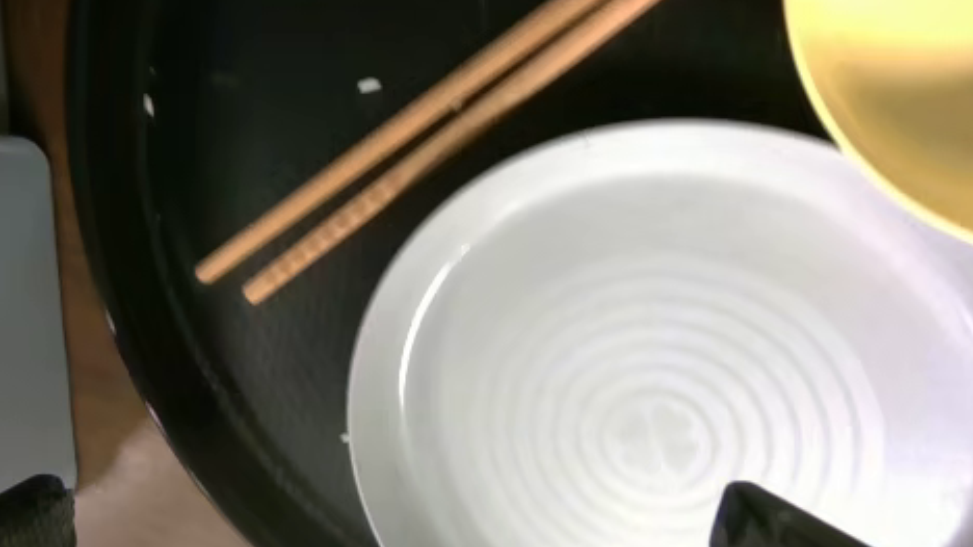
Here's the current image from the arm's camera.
Q: Determine the left-right offset of the white round plate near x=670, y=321 from the fingertips. In cm, please.
A: right: 8.2 cm
Q: Determine the left-right offset of the chopstick near x=633, y=1 from the fingertips. In cm, please.
A: right: 6.6 cm
Q: gripper pushed 22 cm where it points... still short of the white round plate?
A: no
Q: Looking through the gripper camera, what's the vertical distance between the gripper's aim line and the chopstick near x=633, y=1? In cm, please.
A: up: 6.1 cm
Q: How far ahead, along the approach direction, is the chopstick near x=633, y=1 from the gripper fingers? In cm, please.
A: 12.5 cm
